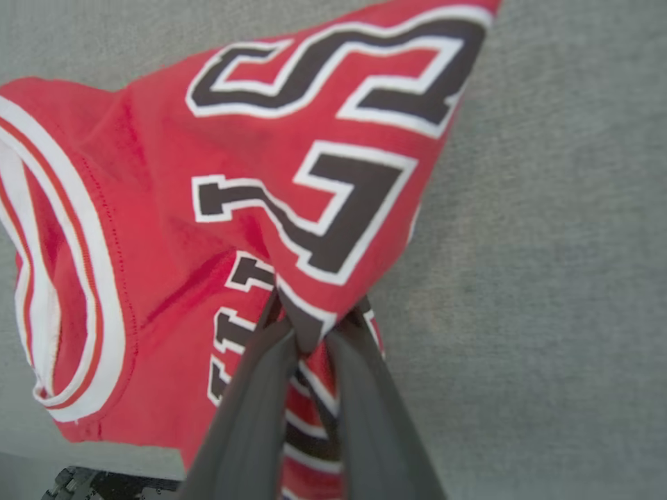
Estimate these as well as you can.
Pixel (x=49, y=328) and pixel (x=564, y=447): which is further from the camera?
pixel (x=49, y=328)
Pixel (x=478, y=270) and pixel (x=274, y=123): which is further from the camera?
pixel (x=478, y=270)
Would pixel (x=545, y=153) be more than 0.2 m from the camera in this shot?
No
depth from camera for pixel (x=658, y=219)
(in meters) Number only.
0.103
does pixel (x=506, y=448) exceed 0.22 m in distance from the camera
No
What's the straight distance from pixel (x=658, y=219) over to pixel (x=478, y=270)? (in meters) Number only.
0.049
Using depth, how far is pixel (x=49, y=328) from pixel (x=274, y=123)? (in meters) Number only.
0.151
